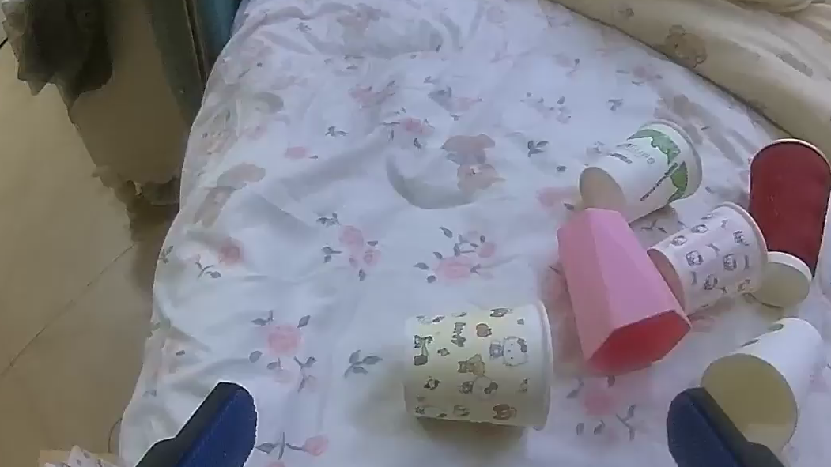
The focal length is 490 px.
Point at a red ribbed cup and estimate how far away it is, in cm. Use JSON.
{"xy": [790, 206], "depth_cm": 32.8}
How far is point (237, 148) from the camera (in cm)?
35.3
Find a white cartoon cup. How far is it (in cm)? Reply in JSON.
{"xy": [715, 257], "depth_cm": 28.9}
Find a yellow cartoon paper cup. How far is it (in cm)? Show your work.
Pixel: (477, 372)
Edge pixels: (407, 359), (551, 365)
Span in pixels = √((551 − 407)² + (365 − 359)²) = 144 px
Actual span ≈ 6.8 cm
Distance from the camera = focal length × actual span ÷ span in pixels = 490 × 6.8 ÷ 144 = 23.1 cm
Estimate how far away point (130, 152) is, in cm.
78.8
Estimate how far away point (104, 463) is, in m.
0.467
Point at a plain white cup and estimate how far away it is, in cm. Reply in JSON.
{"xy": [762, 384], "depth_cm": 23.3}
